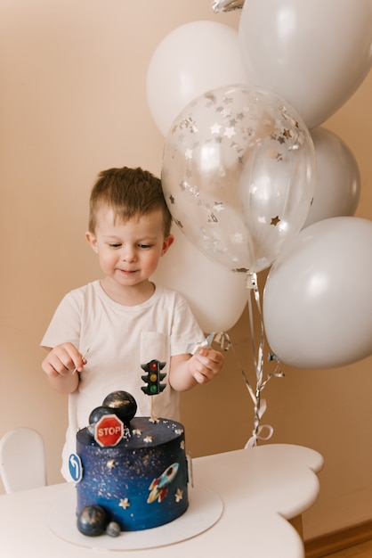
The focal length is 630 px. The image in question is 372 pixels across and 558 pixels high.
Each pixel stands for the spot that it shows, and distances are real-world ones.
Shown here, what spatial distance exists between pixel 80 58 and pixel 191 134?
17.7 inches

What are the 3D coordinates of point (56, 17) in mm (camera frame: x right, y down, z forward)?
(-267, -539, 1298)

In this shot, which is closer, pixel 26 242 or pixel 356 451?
pixel 26 242

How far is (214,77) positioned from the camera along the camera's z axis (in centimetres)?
117

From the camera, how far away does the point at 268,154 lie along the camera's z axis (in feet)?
3.30

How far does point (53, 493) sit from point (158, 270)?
1.69ft

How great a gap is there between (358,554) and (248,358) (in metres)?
0.63

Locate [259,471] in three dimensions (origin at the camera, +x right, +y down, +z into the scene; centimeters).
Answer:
(12, 31, 101)

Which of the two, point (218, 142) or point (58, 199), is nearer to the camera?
point (218, 142)

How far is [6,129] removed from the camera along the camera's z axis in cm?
126

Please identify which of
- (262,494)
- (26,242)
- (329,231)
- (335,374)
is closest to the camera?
(262,494)

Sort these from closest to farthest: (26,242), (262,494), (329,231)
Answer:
1. (262,494)
2. (329,231)
3. (26,242)

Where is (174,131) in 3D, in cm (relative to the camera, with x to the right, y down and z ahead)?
(-2, -25, 105)

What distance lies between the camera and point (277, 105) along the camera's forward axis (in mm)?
1032

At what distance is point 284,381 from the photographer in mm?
1641

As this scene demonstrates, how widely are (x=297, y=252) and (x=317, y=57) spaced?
33 cm

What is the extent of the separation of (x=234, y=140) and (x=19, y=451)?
2.04 feet

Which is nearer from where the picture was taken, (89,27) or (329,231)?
(329,231)

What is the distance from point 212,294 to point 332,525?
0.87 meters

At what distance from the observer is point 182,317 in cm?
126

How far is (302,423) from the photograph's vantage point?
1676mm

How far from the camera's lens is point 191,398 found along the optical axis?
1505 millimetres

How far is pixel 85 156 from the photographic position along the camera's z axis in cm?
134
